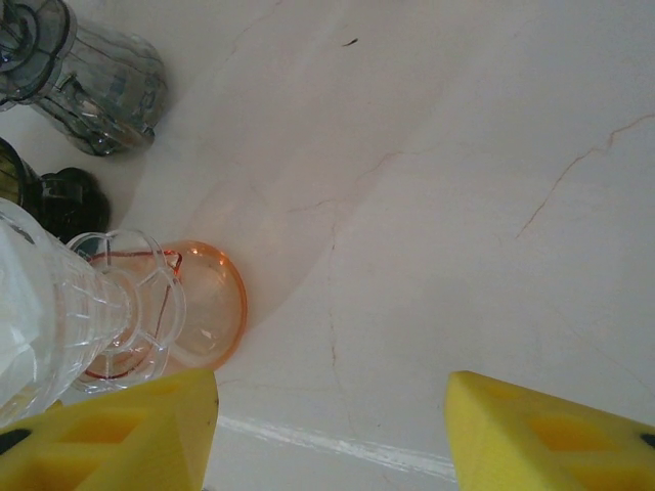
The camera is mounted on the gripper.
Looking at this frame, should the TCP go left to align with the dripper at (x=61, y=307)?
yes
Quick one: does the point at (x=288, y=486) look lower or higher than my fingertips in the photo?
The point at (x=288, y=486) is lower in the photo.
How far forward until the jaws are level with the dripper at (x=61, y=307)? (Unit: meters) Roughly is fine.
I'd say 0.05 meters.
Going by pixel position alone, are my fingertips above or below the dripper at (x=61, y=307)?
The fingertips appear below the dripper at (x=61, y=307) in the photo.
